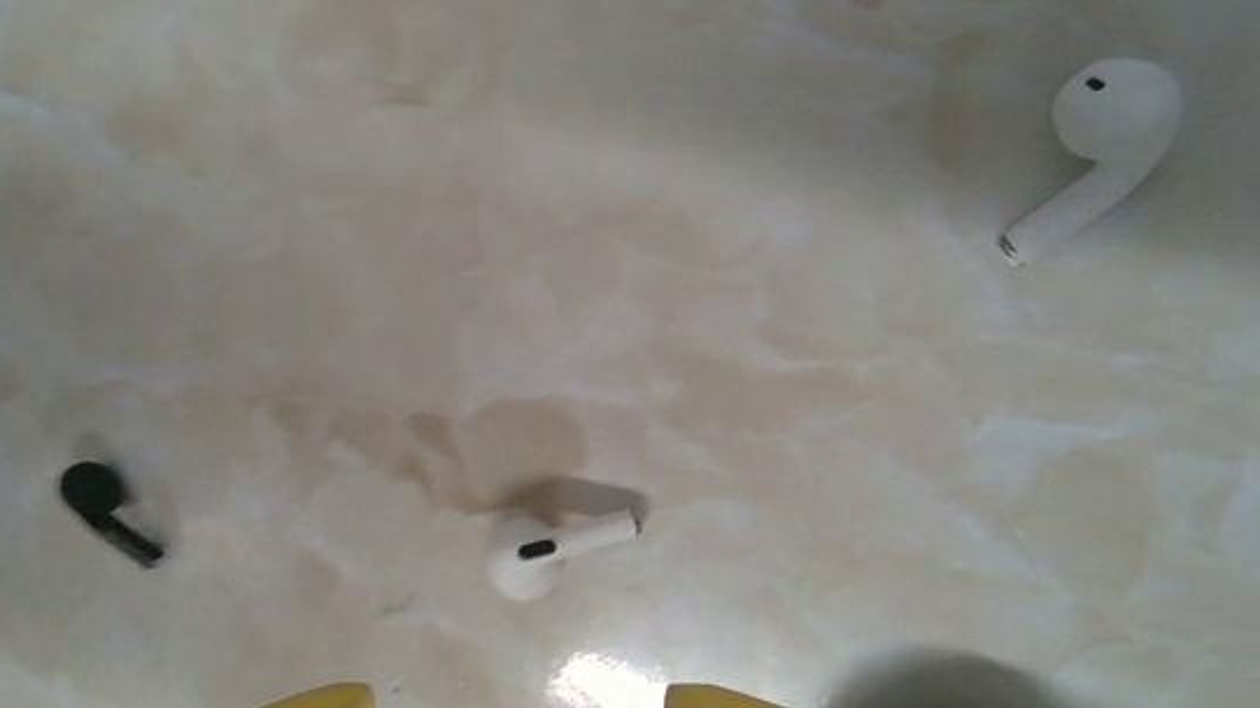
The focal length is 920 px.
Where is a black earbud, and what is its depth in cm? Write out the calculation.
Position in the image: (108, 506)
Edge pixels: (69, 465), (162, 558)
Size in pixels = sqrt((162 - 69)^2 + (558 - 465)^2) = 132 px
True size ≈ 3.3 cm
Distance from the camera = focal length * true size / size in pixels = 920 * 3.3 / 132 = 23.0 cm
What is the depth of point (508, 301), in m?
0.19
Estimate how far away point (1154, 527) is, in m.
0.15
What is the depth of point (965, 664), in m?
0.16
